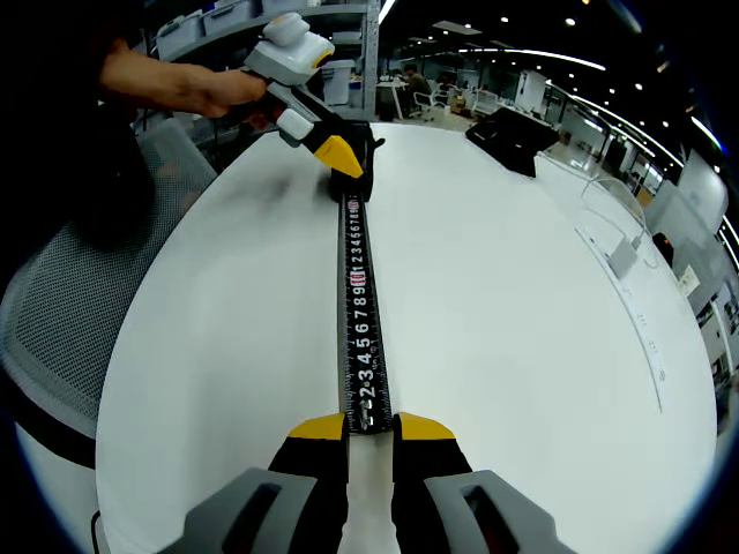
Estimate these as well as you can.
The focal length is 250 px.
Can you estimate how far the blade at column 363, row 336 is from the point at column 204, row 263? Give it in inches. approx 6.7 inches
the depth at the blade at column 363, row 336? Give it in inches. Maybe 5.4 inches.
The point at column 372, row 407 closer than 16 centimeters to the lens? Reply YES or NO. YES.
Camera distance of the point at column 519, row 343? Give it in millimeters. Its depth is about 158 millimeters.
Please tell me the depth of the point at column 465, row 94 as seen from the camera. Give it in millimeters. Its depth is about 3210 millimeters.
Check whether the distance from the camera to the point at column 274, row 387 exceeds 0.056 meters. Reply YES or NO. YES.
